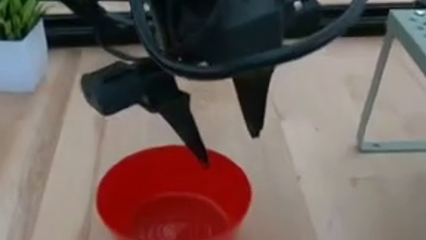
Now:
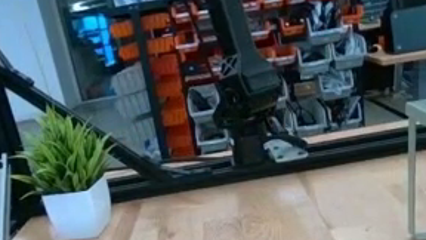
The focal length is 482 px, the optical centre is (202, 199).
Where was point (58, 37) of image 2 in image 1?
out of view
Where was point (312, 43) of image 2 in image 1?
out of view
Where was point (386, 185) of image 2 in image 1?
[342, 76]
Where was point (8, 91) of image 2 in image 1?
out of view
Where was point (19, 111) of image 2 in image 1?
out of view
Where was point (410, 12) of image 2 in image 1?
out of view
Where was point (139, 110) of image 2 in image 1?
out of view
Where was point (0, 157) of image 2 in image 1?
out of view
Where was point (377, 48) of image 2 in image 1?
out of view
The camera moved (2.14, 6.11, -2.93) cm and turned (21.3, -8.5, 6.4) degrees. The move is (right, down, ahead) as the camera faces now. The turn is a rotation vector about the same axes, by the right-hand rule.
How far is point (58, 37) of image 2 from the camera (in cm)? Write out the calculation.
Match in image 1: out of view, so can't triangulate
Estimated depth ≈ 440.6 cm
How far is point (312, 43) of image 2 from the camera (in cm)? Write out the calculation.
Match in image 1: out of view, so can't triangulate
Estimated depth ≈ 208.7 cm
